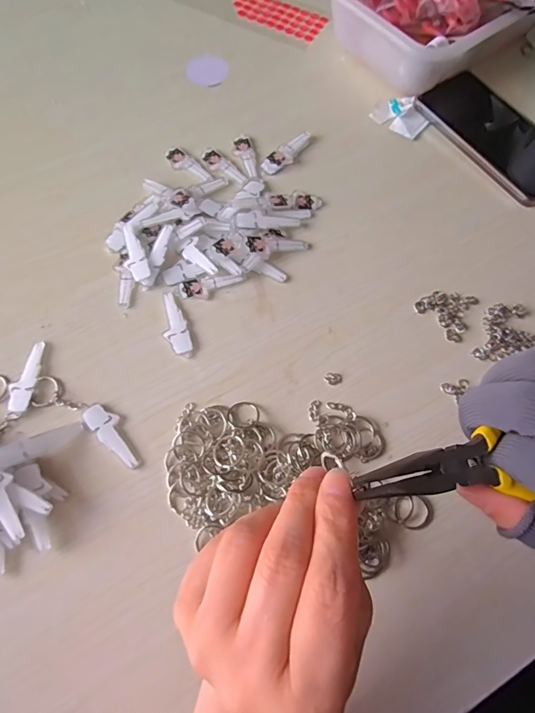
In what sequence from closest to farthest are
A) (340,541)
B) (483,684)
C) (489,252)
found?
(340,541)
(483,684)
(489,252)

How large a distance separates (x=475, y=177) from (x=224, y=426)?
0.34m

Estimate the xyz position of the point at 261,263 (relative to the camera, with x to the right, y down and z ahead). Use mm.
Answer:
(-5, -82, 366)

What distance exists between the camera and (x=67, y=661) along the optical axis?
26.7 cm

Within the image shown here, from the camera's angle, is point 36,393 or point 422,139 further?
point 422,139

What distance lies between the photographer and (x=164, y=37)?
18.98 inches

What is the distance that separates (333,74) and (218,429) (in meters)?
0.42

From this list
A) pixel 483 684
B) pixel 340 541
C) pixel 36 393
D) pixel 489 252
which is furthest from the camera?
pixel 489 252

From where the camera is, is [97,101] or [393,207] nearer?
[393,207]

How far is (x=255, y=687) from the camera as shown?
128 mm

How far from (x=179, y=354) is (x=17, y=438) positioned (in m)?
0.13

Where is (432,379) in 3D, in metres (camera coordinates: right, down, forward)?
(0.133, 0.018, 0.332)

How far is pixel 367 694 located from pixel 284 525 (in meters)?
0.20

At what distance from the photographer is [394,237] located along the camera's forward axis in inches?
14.88

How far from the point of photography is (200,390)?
327mm

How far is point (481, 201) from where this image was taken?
15.57 inches

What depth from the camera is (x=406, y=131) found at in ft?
1.39

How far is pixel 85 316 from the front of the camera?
1.150ft

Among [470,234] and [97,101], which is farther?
[97,101]

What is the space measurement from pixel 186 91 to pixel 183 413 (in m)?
0.37

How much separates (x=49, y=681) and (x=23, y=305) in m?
0.28

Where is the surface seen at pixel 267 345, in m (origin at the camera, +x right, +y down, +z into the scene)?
(0.000, -0.009, 0.342)

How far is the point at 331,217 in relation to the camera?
15.31 inches
